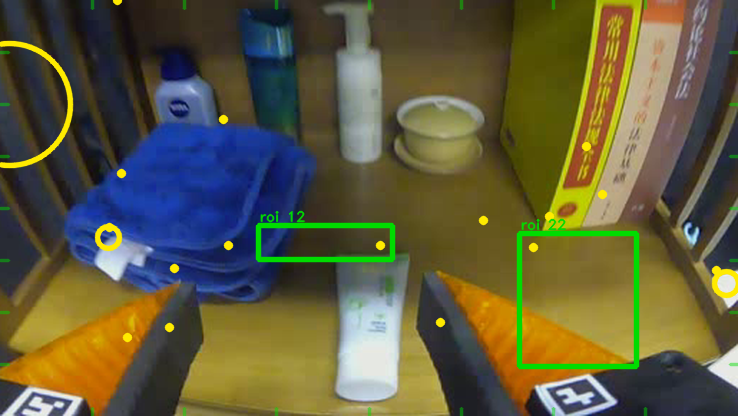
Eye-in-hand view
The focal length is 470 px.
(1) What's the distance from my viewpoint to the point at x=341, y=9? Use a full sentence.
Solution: Measured from the camera, the point at x=341, y=9 is 16.2 inches away.
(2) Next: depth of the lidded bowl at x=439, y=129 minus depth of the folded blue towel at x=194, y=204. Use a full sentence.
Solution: The range offset of the lidded bowl at x=439, y=129 beyond the folded blue towel at x=194, y=204 is 4.5 inches.
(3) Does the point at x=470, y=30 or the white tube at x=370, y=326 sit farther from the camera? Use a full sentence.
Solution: In this photo, of the point at x=470, y=30 and the white tube at x=370, y=326, the more distant one is the point at x=470, y=30.
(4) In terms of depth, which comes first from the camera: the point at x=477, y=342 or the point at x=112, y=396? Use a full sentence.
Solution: Between the point at x=477, y=342 and the point at x=112, y=396, the one more in the foreground is the point at x=112, y=396.
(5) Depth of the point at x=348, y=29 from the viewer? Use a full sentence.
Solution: The z-distance from the camera to the point at x=348, y=29 is 16.7 inches.
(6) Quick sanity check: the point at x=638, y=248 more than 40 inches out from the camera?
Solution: No.
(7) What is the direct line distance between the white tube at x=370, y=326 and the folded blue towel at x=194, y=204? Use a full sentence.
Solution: The white tube at x=370, y=326 and the folded blue towel at x=194, y=204 are 7.0 inches apart.
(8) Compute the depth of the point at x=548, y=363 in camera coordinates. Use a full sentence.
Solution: The range from the camera to the point at x=548, y=363 is 4.1 inches.
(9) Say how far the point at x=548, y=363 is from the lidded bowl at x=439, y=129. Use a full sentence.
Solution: A string stretched from the point at x=548, y=363 to the lidded bowl at x=439, y=129 would measure 15.8 inches.
